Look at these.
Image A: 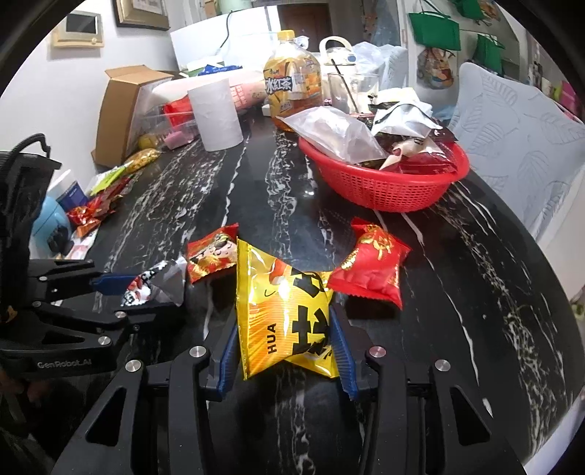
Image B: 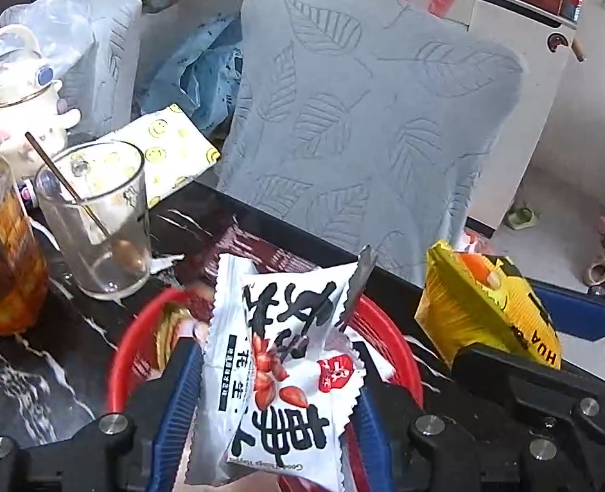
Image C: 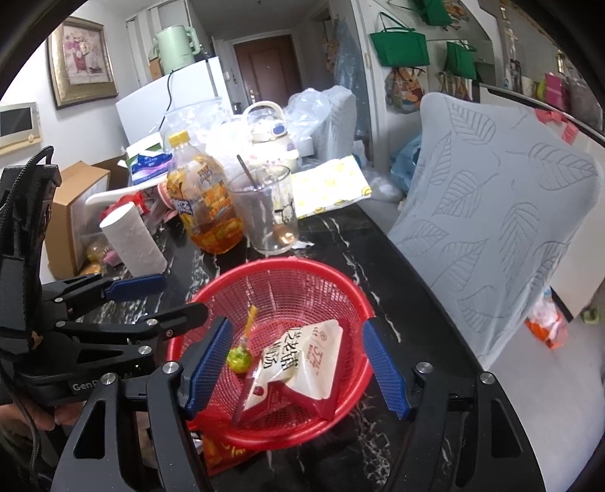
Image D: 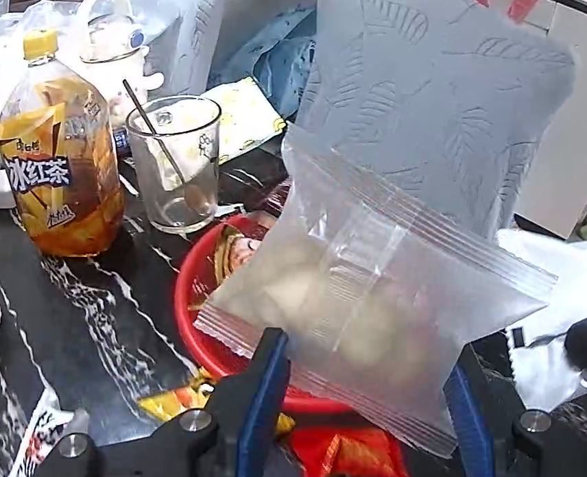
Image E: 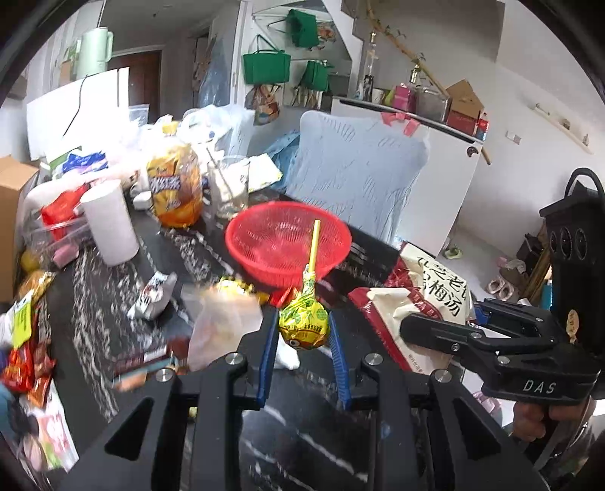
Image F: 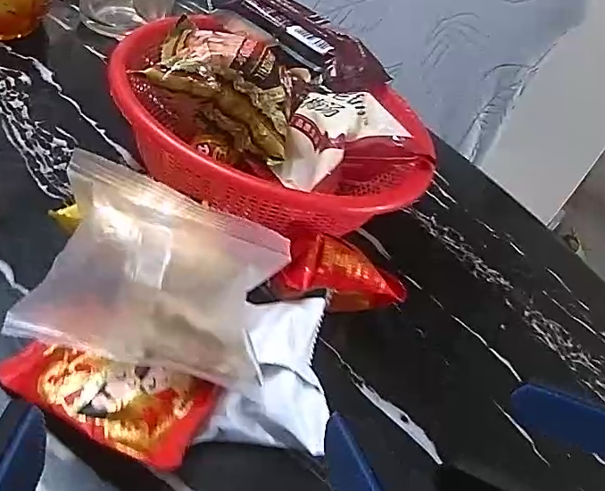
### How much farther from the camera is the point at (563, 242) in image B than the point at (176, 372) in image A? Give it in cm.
166.5 cm

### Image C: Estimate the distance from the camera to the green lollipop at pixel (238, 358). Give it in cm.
roughly 19.5 cm

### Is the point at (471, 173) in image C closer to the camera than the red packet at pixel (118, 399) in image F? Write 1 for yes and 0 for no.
0

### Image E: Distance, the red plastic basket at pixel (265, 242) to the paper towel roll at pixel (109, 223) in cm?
roughly 26.7 cm

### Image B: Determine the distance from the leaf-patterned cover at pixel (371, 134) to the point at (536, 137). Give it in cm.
roughly 113.7 cm

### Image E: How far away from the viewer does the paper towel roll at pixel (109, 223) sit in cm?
roughly 26.8 cm

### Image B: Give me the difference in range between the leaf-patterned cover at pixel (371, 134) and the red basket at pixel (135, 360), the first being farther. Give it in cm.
roughly 34.7 cm

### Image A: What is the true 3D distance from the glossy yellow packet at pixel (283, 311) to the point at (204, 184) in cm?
roughly 24.8 cm

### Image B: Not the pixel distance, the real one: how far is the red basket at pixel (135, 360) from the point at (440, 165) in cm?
roughly 47.1 cm

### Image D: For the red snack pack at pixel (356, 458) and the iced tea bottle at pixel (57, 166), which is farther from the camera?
the iced tea bottle

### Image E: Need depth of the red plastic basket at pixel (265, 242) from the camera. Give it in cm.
roughly 39.1 cm

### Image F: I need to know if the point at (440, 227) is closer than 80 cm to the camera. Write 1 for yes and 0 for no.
1

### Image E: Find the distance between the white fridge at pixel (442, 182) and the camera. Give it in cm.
roughly 132.3 cm

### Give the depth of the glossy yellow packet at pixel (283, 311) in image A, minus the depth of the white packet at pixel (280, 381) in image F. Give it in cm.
-10.4 cm

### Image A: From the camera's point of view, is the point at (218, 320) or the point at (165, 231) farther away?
the point at (165, 231)

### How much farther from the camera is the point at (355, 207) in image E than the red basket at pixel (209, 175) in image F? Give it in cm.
46.8 cm

